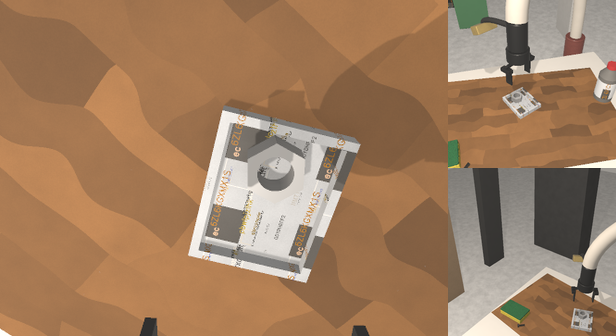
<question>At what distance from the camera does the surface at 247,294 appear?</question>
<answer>27.2 cm</answer>
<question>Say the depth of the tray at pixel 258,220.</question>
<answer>24.6 cm</answer>
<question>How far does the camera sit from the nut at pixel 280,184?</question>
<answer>22.6 cm</answer>
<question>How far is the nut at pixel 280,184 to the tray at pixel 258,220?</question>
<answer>3.4 cm</answer>
